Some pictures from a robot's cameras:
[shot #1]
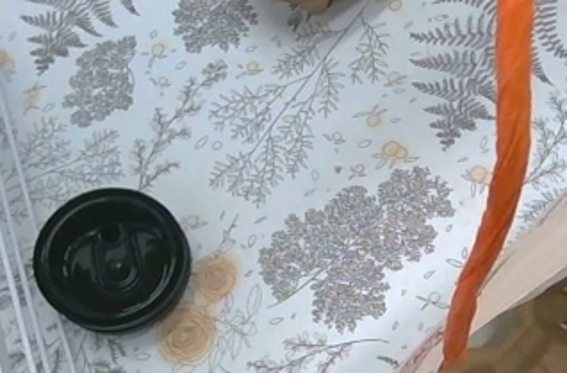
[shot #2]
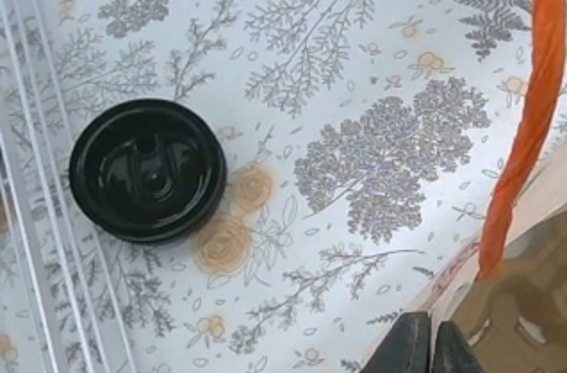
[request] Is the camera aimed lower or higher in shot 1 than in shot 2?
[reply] higher
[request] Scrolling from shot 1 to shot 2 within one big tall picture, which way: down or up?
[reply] down
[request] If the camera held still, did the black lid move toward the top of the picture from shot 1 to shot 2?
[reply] yes
